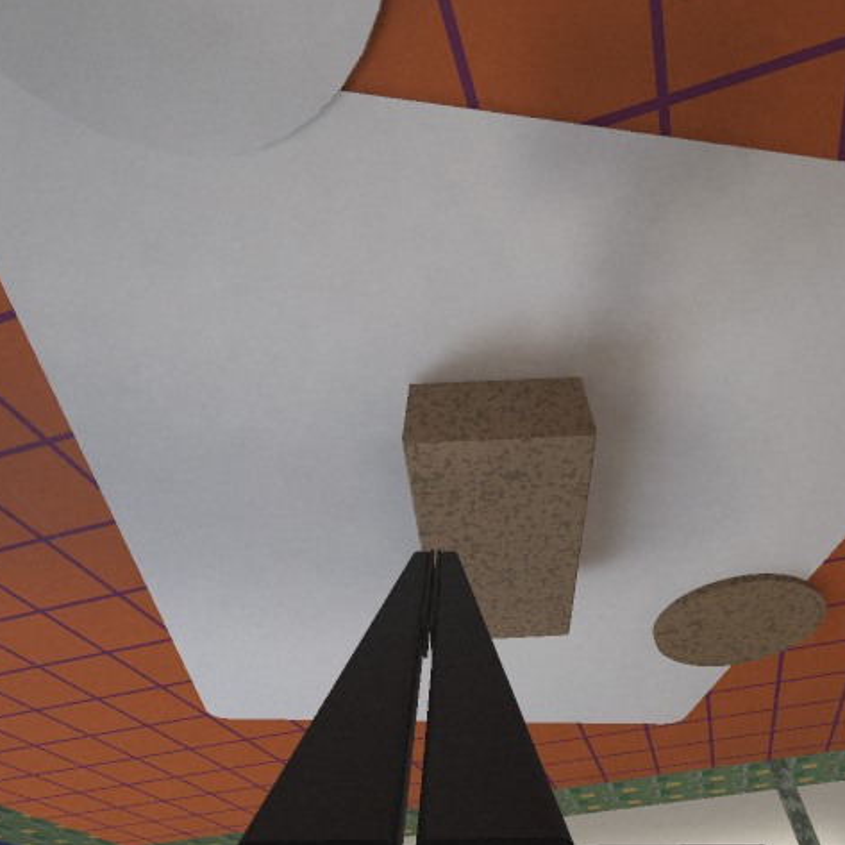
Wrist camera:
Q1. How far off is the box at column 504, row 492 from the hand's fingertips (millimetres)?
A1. 43 millimetres.

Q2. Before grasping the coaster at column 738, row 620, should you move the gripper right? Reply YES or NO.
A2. YES.

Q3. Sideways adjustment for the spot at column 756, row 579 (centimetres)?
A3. Right 14.5 centimetres.

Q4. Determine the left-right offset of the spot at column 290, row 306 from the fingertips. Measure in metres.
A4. Left 0.046 metres.

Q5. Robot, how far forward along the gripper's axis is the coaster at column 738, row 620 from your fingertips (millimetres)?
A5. 90 millimetres.

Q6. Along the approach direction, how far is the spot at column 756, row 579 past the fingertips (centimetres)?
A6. 8.4 centimetres.

